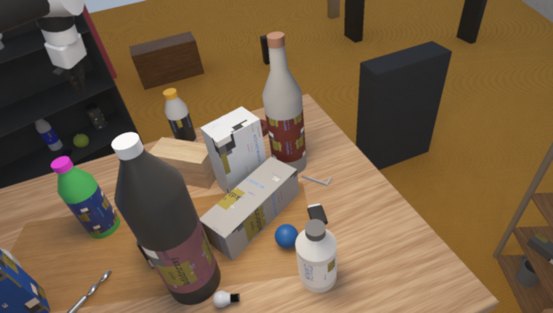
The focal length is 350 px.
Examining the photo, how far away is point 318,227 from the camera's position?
50.6cm

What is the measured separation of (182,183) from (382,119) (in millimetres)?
1340

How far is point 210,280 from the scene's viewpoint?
1.860 ft

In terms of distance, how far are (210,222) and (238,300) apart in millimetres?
135

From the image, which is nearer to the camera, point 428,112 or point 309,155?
point 309,155

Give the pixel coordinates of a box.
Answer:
(250, 207)

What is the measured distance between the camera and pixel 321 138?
0.858 metres

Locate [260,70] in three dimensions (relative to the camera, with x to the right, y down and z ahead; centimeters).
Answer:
(-12.6, -67.8, 280.8)

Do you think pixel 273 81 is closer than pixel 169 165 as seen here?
No

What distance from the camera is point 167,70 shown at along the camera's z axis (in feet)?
8.997

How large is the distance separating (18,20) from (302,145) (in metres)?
0.590

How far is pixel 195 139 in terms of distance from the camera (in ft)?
2.896

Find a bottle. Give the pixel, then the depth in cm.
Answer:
(164, 222), 44.2 cm

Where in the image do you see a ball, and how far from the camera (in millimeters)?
[286,236], 611 millimeters

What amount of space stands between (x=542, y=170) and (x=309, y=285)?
0.957 m

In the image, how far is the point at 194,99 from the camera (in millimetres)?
2591

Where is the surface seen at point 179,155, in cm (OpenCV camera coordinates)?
(-20.5, -0.2, 74.6)

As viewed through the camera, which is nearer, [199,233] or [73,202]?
[199,233]

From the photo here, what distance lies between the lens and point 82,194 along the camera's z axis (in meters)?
0.626

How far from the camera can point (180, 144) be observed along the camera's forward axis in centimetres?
77.3
